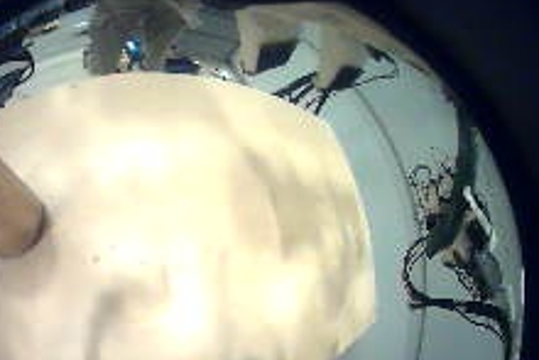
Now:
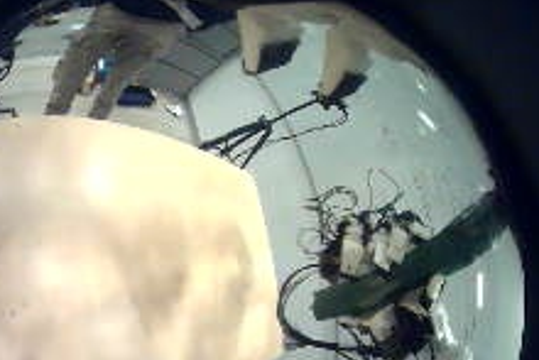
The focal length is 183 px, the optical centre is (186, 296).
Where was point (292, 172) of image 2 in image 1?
[361, 117]
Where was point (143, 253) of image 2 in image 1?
[227, 197]
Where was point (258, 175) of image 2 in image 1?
[326, 122]
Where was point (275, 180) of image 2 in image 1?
[345, 126]
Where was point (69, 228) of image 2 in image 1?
[145, 176]
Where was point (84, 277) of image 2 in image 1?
[167, 224]
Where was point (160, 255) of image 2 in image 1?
[246, 199]
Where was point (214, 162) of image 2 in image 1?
[281, 106]
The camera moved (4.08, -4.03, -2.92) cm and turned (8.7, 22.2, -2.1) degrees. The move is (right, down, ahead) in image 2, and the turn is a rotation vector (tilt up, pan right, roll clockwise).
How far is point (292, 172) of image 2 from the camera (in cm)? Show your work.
In image 1: (361, 117)
Lens distortion: too large to triangulate
Estimated depth ≈ 72.6 cm
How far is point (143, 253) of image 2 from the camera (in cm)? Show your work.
In image 1: (227, 197)
Lens distortion: too large to triangulate
Estimated depth ≈ 34.7 cm
